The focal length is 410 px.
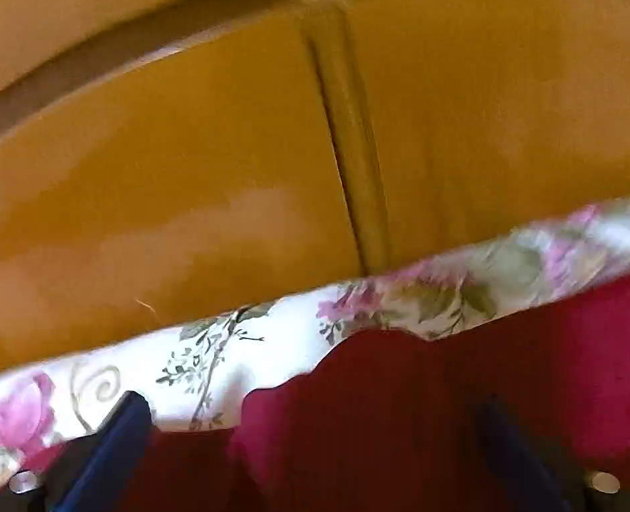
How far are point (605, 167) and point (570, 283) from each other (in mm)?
140

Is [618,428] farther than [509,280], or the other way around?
[509,280]

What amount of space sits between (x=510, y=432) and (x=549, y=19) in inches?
9.16

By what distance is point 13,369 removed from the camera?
0.24 metres

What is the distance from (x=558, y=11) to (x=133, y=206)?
27.9cm

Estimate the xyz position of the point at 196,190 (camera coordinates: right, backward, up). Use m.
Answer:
(-0.065, -0.219, 0.037)

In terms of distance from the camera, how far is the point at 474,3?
181 mm

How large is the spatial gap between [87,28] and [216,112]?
0.08 m

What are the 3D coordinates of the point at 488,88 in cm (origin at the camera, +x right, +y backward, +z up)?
(10.1, -21.2, 10.0)

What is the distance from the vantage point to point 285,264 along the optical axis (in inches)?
10.08

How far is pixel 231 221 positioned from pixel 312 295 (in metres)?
0.06

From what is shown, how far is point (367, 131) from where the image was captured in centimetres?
21.8

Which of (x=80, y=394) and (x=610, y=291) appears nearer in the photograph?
(x=610, y=291)

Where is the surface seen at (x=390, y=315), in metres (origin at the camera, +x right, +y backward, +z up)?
(0.038, -0.204, -0.030)

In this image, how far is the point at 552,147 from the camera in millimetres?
238

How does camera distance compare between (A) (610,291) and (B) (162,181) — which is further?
(B) (162,181)

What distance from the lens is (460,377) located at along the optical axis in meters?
0.13

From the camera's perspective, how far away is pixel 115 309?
252mm

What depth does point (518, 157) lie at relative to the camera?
0.24m

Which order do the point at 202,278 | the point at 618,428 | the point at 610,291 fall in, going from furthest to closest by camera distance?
the point at 202,278 → the point at 610,291 → the point at 618,428

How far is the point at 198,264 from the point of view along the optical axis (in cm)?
24.6

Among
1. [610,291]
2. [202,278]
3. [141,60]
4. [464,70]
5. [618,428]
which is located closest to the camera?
[618,428]

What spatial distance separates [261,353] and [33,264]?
6.49 inches
